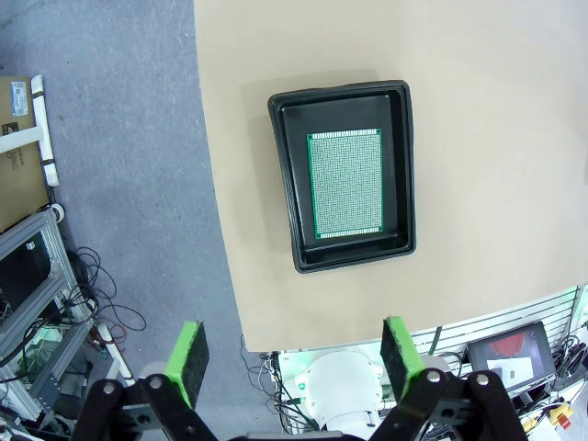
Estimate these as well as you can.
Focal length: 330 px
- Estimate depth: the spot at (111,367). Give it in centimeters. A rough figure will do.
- 150 cm
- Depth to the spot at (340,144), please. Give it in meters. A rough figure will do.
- 0.34 m
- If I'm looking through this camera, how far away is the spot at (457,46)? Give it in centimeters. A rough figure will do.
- 30 cm
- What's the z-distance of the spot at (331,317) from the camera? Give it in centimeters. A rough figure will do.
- 43 cm
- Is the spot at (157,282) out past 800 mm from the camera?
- Yes
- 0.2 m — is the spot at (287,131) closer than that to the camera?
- No
